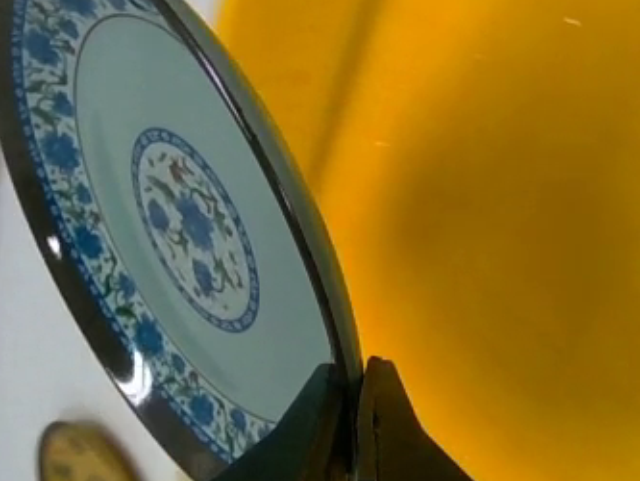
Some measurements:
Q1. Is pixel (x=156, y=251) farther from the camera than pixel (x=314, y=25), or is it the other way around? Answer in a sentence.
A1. Of pixel (x=156, y=251) and pixel (x=314, y=25), the camera is farther from pixel (x=314, y=25).

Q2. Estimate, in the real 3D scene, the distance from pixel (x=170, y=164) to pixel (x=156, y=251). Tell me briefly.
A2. Straight-line distance, pixel (x=170, y=164) to pixel (x=156, y=251): 3.4 cm.

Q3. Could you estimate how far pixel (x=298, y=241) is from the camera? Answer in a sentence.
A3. The camera sees pixel (x=298, y=241) at a depth of 13.3 cm.

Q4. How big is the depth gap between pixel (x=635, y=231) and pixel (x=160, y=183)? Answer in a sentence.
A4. From the viewpoint, pixel (x=635, y=231) is farther than pixel (x=160, y=183) by approximately 4.3 cm.

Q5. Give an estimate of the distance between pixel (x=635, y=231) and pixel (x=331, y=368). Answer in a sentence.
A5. Taking depth into account, pixel (x=635, y=231) and pixel (x=331, y=368) are 15.1 cm apart.

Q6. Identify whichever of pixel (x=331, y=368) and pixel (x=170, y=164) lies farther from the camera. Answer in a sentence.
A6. In this photo, of pixel (x=331, y=368) and pixel (x=170, y=164), the more distant one is pixel (x=170, y=164).

